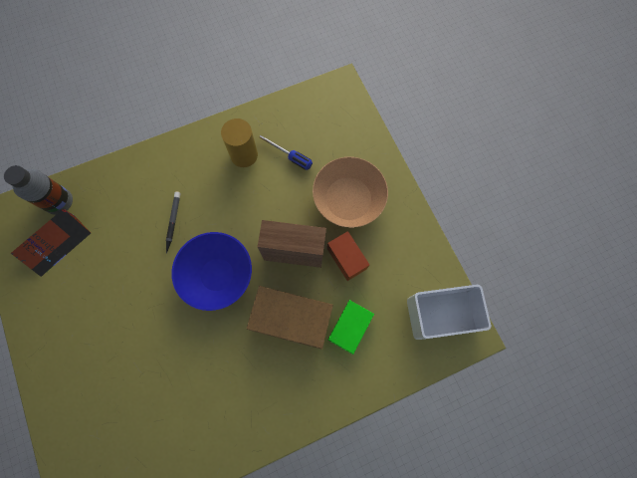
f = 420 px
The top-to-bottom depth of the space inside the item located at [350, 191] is 0.033 m.
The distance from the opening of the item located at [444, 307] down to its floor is 0.053 m.
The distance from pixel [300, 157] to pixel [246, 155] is 0.093 m.
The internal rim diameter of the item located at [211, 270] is 0.119 m.
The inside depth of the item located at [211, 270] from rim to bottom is 0.038 m.
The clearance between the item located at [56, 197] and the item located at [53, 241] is 0.015 m.
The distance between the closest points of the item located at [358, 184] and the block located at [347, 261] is 0.006 m.
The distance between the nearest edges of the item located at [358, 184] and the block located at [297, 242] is 0.027 m.
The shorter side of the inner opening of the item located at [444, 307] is 0.062 m.
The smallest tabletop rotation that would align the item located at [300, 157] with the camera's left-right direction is 32°.
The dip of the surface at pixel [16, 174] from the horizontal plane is 0°.
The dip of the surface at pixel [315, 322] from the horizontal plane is 0°.
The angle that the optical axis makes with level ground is 75°.
